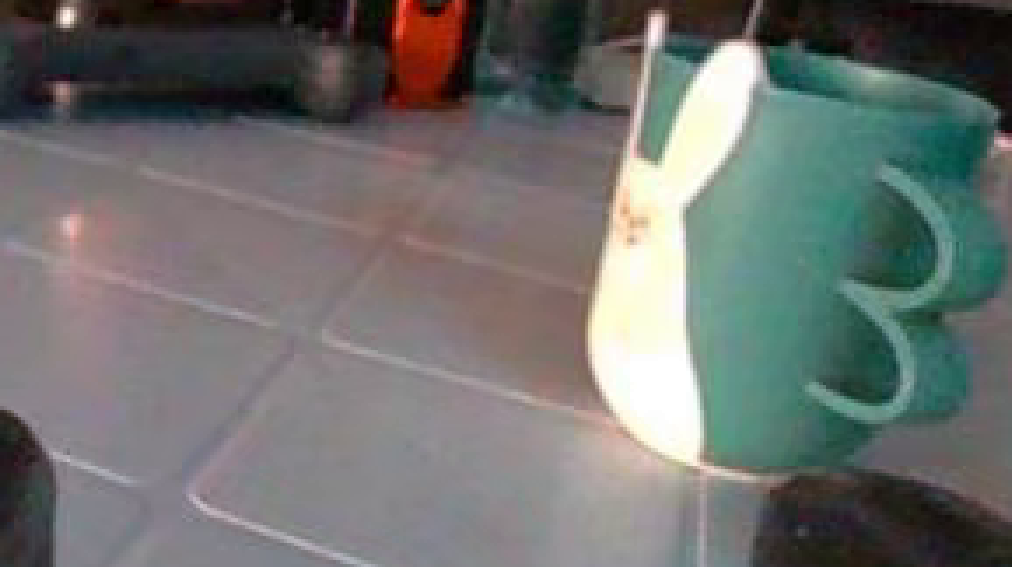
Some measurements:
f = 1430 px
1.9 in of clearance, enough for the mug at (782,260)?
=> No
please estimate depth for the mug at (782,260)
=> 31.3 cm, roughly.
